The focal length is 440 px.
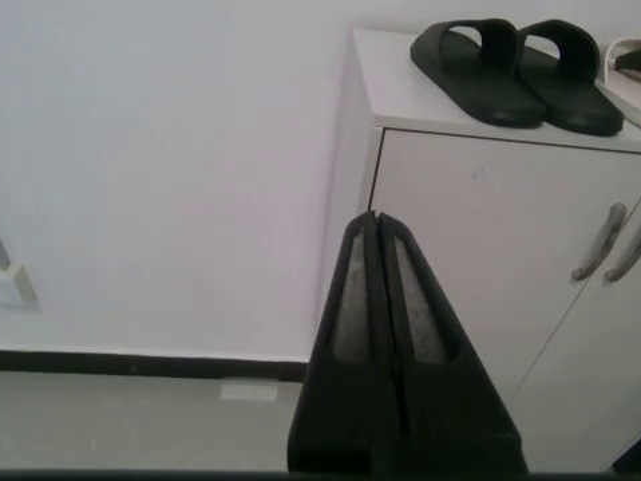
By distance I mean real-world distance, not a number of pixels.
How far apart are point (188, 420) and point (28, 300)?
16.59 inches

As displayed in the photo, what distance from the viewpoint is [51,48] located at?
0.631 metres

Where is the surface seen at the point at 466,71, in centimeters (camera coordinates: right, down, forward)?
(14.7, -17.0, 43.3)

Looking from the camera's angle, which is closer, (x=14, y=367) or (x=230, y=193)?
(x=230, y=193)

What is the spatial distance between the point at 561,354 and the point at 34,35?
0.861m

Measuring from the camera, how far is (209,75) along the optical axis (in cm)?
65.5

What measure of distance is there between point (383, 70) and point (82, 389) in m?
0.991

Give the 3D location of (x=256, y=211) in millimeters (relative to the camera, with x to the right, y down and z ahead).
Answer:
(-117, -53, 792)

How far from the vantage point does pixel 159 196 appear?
2.531 feet

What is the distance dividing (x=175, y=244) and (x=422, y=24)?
57.0 cm

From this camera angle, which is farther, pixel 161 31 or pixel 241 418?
pixel 241 418

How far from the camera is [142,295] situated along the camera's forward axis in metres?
0.914

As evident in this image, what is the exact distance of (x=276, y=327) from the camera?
3.224 ft

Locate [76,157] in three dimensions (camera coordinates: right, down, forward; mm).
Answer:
(-400, -136, 725)

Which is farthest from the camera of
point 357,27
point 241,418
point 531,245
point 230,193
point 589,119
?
point 241,418

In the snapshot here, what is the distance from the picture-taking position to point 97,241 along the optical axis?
2.718ft

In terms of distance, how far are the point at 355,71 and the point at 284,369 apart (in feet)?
2.502

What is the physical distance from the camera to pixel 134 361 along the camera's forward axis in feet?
3.356

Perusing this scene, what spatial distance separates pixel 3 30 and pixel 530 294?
0.783 meters

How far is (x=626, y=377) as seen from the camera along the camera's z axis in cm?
62.4

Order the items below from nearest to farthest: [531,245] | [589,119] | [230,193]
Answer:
[589,119]
[531,245]
[230,193]

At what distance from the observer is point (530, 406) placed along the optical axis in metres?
0.669

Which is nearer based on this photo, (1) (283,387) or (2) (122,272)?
(2) (122,272)
